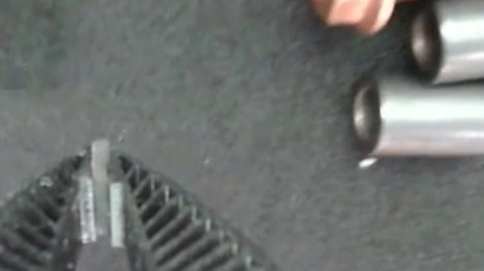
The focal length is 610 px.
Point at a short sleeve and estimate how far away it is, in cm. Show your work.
Position in the image: (447, 118)
Edge pixels: (447, 87), (447, 155)
Span in the image = 155 − 87 = 68 px
Actual span ≈ 1.4 cm
Distance from the camera = focal length × actual span ÷ span in the image = 610 × 1.4 ÷ 68 = 12.6 cm
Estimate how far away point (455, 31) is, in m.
0.110
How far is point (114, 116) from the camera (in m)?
0.131
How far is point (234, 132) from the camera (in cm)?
13.5
